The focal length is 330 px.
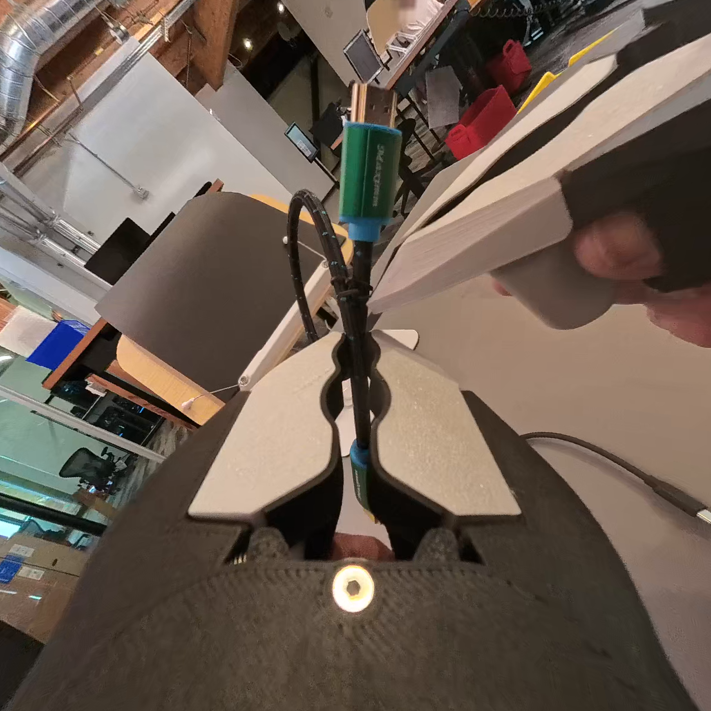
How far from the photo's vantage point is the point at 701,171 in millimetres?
67

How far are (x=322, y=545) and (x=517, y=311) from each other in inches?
12.96

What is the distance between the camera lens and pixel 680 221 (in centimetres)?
7.4

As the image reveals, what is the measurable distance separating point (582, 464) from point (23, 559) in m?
4.12

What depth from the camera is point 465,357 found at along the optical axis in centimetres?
41.0

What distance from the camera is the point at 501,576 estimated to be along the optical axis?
53 mm

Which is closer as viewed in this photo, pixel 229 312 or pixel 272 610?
pixel 272 610

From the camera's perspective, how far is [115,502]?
491.6 cm

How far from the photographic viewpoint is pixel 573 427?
10.66 inches

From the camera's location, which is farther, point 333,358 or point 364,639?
point 333,358

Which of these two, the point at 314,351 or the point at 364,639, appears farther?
the point at 314,351

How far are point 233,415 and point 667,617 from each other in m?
0.26

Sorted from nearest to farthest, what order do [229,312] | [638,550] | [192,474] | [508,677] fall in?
[508,677], [192,474], [638,550], [229,312]

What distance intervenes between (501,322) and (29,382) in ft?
15.20

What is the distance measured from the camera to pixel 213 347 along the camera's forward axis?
447 mm

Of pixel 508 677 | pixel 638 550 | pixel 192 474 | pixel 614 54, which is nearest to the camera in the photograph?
pixel 508 677

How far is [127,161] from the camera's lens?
12.629 ft

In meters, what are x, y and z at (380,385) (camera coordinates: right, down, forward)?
(0.007, 0.009, 0.097)

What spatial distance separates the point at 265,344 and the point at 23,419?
5.04 m

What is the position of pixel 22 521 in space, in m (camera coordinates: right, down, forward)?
(-3.422, 1.703, 3.356)

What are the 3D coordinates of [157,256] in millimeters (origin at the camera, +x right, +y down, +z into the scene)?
(-350, -177, 587)

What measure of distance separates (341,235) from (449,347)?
226mm

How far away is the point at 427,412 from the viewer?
8.6 centimetres
